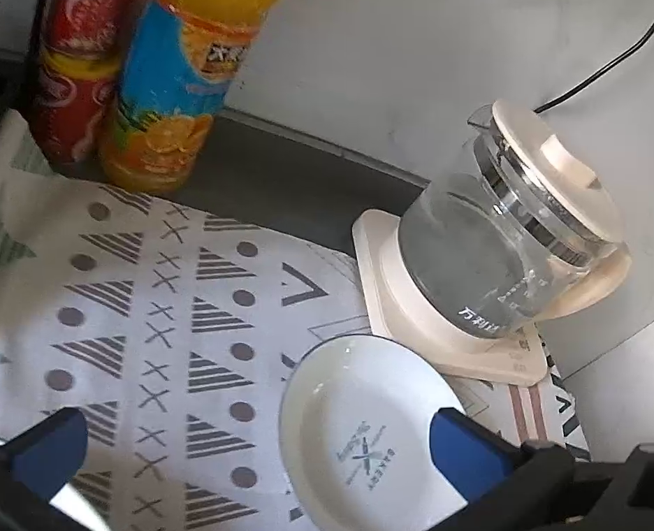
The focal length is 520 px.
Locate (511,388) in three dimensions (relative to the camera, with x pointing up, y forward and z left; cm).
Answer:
(-12.1, 49.1, -18.7)

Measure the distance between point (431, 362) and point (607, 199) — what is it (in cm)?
20.4

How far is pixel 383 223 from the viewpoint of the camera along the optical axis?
1.631ft

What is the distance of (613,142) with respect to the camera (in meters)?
0.532

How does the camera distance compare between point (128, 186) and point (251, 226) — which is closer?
point (128, 186)

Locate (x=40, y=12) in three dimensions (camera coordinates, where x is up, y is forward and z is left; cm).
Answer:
(19.0, 30.6, 20.2)

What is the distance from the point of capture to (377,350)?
389 mm

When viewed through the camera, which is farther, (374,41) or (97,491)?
(374,41)

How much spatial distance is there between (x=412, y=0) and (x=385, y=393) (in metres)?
0.314

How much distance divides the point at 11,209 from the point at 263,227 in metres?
0.204

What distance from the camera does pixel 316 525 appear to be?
299 millimetres

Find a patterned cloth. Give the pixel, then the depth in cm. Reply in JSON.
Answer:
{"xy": [156, 311], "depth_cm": 34.1}

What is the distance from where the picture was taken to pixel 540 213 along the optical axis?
342 mm

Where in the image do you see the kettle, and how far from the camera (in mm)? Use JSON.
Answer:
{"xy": [513, 242], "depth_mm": 361}

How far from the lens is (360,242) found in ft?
1.546

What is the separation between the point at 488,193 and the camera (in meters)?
0.364

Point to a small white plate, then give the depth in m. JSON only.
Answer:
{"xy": [359, 444], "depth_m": 0.359}

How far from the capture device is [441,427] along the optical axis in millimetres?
134

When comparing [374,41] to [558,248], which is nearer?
[558,248]

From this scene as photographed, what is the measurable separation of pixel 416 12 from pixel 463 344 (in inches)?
11.01
